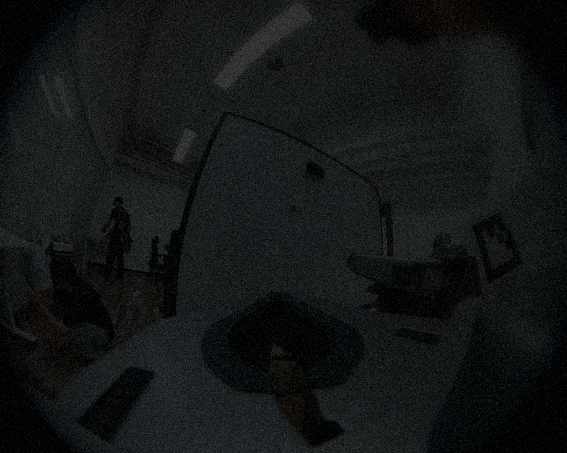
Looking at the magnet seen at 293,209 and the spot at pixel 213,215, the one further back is the magnet seen at 293,209.
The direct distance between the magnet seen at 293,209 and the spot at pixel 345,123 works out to 193.2 cm.
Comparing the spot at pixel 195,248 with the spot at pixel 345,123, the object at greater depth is the spot at pixel 345,123.
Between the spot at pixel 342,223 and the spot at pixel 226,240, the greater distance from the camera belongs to the spot at pixel 342,223.
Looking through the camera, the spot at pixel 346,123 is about 152.8 cm away.
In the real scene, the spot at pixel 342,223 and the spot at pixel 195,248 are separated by 69.5 cm, point to point.
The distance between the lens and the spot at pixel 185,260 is 36.2 cm.
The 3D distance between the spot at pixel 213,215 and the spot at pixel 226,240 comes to 9.9 cm.
